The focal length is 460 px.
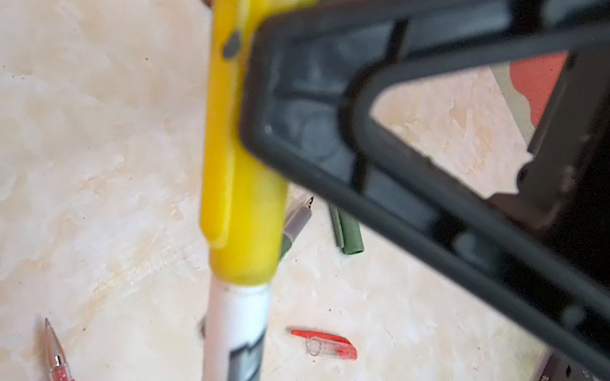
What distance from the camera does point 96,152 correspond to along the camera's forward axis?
222 mm

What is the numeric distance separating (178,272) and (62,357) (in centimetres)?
7.2

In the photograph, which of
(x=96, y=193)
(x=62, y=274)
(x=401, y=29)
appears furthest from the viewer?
(x=96, y=193)

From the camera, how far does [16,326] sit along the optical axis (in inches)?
6.69

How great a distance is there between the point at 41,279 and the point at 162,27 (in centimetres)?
16.4

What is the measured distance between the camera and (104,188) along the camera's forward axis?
21.9cm

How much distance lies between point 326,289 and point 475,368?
0.172 m

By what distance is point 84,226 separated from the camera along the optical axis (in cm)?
20.5

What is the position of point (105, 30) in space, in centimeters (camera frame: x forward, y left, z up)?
(24.9, 11.2, 8.3)

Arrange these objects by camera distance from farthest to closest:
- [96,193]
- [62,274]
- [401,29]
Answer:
[96,193], [62,274], [401,29]

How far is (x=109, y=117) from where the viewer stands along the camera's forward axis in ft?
0.765

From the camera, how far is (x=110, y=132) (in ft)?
0.759

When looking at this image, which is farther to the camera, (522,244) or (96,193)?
(96,193)

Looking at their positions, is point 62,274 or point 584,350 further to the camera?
point 62,274

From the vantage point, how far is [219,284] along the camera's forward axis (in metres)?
0.073

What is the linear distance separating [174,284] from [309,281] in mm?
98

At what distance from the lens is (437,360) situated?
1.213ft

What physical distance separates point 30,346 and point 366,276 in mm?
231

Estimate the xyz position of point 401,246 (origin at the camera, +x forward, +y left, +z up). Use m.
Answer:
(0.064, -0.012, -0.007)

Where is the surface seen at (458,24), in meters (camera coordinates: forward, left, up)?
(0.056, -0.016, 0.017)

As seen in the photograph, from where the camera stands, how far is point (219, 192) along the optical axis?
0.224 ft

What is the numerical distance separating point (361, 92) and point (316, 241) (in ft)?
0.864
